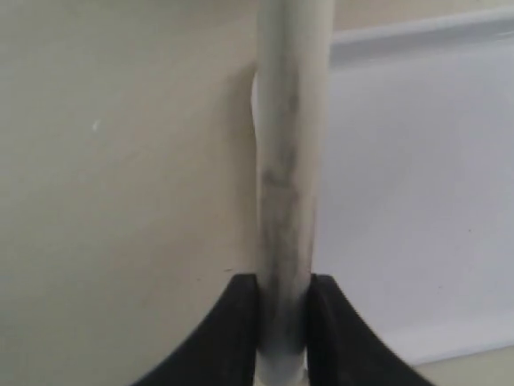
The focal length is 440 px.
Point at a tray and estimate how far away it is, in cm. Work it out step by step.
Position in the image: (442, 234)
Edges: (441, 19), (441, 358)
Size in pixels = 358 − 19 = 339 px
True size ≈ 19.4 cm
Distance from the camera = focal length × true size / size in pixels = 440 × 19.4 / 339 = 25.2 cm
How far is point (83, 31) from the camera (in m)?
0.225
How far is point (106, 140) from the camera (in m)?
0.233
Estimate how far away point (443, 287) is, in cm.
26.1
